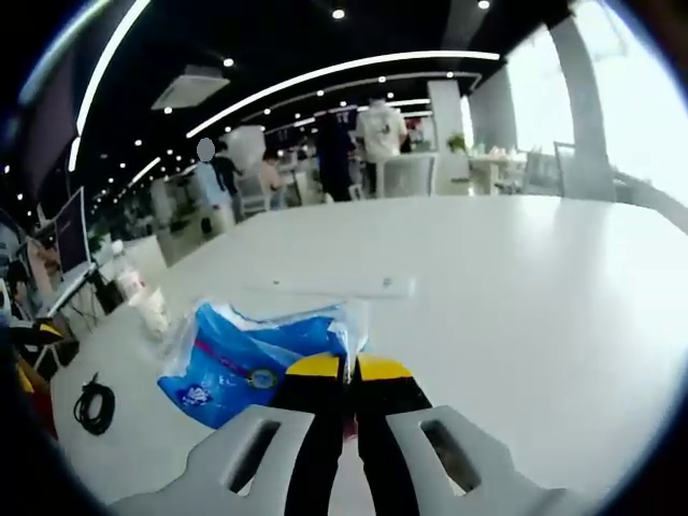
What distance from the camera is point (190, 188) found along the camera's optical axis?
4.32 metres

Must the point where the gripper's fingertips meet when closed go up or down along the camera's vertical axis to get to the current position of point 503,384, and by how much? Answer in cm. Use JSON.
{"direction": "down", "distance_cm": 6.4}

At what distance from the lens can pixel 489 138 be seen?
3797 mm

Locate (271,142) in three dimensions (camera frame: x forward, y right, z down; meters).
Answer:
(2.943, -1.137, -1.639)

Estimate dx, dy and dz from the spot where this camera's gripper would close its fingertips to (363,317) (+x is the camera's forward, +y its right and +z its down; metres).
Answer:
(0.149, 0.008, 0.025)

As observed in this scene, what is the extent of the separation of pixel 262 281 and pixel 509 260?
1.470ft

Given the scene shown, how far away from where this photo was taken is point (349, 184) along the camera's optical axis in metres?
2.34

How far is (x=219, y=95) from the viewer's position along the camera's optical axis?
2.83 m

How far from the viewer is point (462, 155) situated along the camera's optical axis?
264.4 cm

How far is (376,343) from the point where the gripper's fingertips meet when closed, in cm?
11.7

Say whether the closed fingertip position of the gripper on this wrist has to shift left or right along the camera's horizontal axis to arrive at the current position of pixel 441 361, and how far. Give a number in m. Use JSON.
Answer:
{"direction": "right", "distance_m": 0.080}

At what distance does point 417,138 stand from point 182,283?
5.45 m

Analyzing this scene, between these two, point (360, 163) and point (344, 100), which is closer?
point (360, 163)

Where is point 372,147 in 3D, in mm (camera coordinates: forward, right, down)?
(2229, 254, -1122)

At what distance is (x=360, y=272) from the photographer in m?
0.38

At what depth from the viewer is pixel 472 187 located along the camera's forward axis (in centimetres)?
363.2

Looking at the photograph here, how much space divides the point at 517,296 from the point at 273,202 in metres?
2.90

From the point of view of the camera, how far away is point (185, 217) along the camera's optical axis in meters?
4.33

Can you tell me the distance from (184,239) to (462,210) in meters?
5.09

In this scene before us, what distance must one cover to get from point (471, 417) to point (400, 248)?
33.9 centimetres

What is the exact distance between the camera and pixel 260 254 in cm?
54.4

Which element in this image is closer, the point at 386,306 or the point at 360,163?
the point at 386,306

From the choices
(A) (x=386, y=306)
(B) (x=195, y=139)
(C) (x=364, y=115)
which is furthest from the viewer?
(B) (x=195, y=139)

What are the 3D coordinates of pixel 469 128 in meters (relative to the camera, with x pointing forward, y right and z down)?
(4.294, 2.885, -2.991)

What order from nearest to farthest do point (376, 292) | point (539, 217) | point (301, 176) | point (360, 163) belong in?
point (376, 292)
point (539, 217)
point (360, 163)
point (301, 176)

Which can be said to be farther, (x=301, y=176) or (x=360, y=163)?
(x=301, y=176)

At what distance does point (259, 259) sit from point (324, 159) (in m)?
2.15
